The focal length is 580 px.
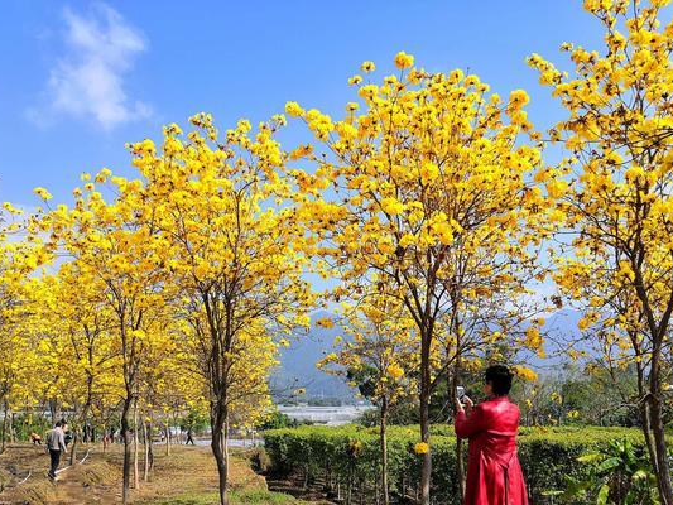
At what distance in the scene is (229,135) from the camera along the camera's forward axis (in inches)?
299

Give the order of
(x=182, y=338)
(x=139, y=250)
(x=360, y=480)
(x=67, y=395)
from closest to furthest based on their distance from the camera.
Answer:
(x=139, y=250), (x=182, y=338), (x=360, y=480), (x=67, y=395)

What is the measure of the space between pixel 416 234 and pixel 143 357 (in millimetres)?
9142

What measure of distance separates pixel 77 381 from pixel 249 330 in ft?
35.1

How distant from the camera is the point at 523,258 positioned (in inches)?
267

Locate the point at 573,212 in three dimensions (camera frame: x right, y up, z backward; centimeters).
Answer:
(240, 40, -584)

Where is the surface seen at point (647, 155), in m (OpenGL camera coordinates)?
(3.25, 1.01, -6.03)

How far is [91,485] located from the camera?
16.1 metres

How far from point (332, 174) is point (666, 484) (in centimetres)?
458

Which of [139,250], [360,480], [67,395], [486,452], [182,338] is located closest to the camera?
[486,452]

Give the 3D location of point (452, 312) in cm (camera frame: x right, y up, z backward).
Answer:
(143, -74, -711)

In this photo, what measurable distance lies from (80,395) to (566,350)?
22.6m

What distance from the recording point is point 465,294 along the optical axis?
671 centimetres

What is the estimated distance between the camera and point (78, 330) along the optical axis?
56.3 ft

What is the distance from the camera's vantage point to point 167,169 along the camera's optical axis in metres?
7.43

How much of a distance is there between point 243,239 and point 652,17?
5.45m

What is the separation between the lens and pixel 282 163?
7.84m

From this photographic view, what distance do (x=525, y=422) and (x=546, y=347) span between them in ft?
105

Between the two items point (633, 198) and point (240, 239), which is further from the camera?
point (240, 239)

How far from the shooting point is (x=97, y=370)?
15657mm

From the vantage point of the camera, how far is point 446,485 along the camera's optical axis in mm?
16171

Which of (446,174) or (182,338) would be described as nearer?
(446,174)
